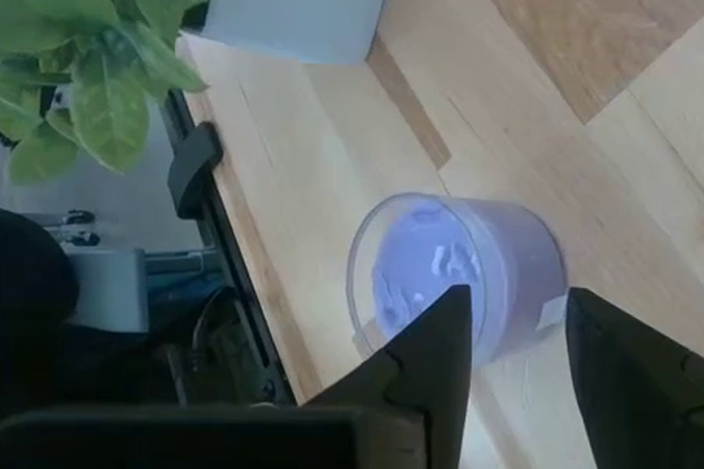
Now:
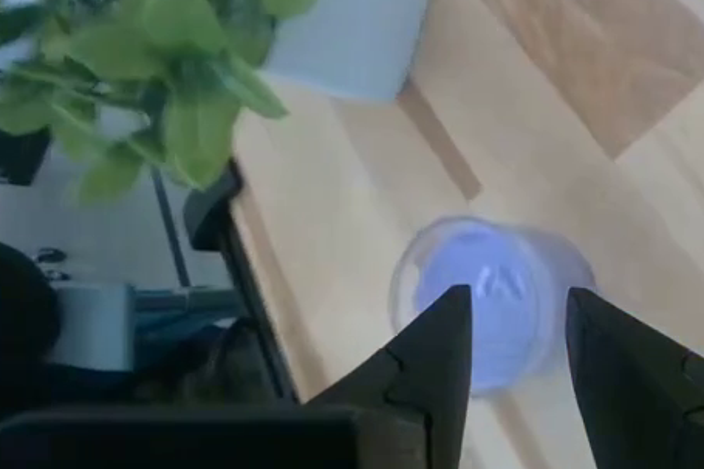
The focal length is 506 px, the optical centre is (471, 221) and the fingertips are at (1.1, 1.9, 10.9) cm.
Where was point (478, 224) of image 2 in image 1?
[432, 199]
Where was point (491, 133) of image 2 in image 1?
[460, 98]
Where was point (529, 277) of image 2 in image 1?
[486, 256]
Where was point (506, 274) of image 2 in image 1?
[462, 252]
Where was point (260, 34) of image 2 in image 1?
out of view
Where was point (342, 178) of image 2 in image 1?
[316, 148]
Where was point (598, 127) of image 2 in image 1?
[569, 89]
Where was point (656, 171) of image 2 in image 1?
[630, 136]
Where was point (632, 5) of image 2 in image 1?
out of view
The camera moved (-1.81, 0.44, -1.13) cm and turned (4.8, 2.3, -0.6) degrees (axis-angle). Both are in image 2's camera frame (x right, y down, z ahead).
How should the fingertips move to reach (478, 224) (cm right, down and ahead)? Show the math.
Match in image 1: (432, 199)
Lens distortion: small
With the camera's turn undone = (432, 199) rotated by (-4.8, -2.3, 0.6) degrees = (412, 241)
Parallax in x = 412 − 478 = -66 px
Pixels from centre = 412 − 471 = -59 px
Depth = (focal length × move right − pixels from centre × move ahead) / parallax = (506 × (-1.81) − (-59) × (-1.13)) / (-66) = (-915.86 − 66.67) / (-66) = -982.53 / (-66) = 14.9 cm
Right of the camera = (x − centre x) × depth / focal length = (478 − 471) × 14.9 / 506 = 0.2 cm
Down from the camera = (y − centre y) × depth / focal length = (224 − 221) × 14.9 / 506 = 0.1 cm
Offset = (right, down, depth) − fingertips = (0.2, 0.1, 14.9) − (1.1, 1.9, 10.9) = (-0.9, -1.8, 4.0) cm
Between the fingers? no
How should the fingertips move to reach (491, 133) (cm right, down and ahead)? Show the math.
Match in image 1: (460, 98)
Lens distortion: small
With the camera's turn undone = (460, 98) rotated by (-4.8, -2.3, 0.6) degrees = (441, 142)
Parallax in x = 441 − 491 = -50 px
Pixels from centre = 441 − 471 = -30 px
Depth = (focal length × move right − pixels from centre × move ahead) / parallax = (506 × (-1.81) − (-30) × (-1.13)) / (-50) = (-915.86 − 33.9) / (-50) = -949.76 / (-50) = 19.0 cm
Right of the camera = (x − centre x) × depth / focal length = (491 − 471) × 19.0 / 506 = 0.8 cm
Down from the camera = (y − centre y) × depth / focal length = (133 − 221) × 19.0 / 506 = -3.3 cm
Offset = (right, down, depth) − fingertips = (0.8, -3.3, 19.0) − (1.1, 1.9, 10.9) = (-0.3, -5.2, 8.1) cm
Between the fingers? no
